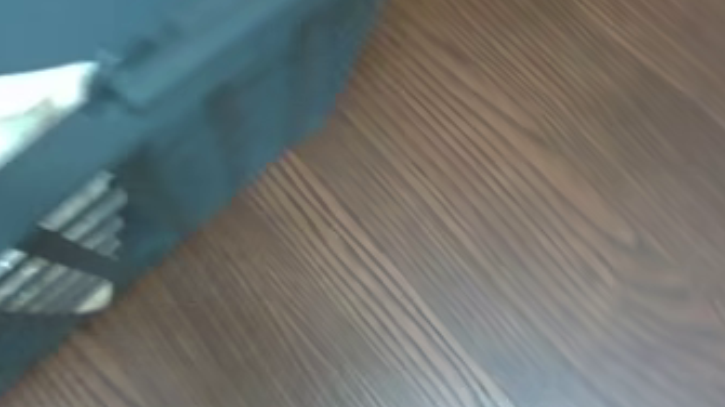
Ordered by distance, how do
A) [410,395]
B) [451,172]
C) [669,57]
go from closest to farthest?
[410,395] < [451,172] < [669,57]

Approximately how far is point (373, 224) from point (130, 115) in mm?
290

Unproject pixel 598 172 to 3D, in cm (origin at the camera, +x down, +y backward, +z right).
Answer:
(-1.9, -44.7, 14.0)

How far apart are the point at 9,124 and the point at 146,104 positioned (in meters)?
0.272

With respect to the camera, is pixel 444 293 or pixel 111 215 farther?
pixel 444 293

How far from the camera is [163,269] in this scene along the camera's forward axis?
1.340 feet

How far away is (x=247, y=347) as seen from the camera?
1.323 ft

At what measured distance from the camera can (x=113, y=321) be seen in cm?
40.0

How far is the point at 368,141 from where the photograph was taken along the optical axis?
17.28 inches

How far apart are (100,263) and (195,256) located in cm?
13.5

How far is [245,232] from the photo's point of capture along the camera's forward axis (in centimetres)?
41.9

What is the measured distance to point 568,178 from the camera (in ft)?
1.456

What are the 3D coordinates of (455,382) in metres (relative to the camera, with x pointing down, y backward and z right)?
(0.101, -0.409, 0.051)

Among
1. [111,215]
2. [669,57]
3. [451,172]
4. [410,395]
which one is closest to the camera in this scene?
[111,215]

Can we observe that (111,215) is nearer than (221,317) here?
Yes

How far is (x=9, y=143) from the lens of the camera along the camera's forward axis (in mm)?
359

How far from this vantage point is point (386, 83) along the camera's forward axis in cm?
44.9

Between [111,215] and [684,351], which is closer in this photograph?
[111,215]

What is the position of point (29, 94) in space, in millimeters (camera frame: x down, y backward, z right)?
(-63, -382, -191)

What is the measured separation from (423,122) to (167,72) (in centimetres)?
31.3

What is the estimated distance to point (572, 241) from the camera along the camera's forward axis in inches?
17.10

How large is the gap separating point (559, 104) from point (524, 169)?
0.048 metres

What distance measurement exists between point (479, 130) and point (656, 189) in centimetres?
11.0
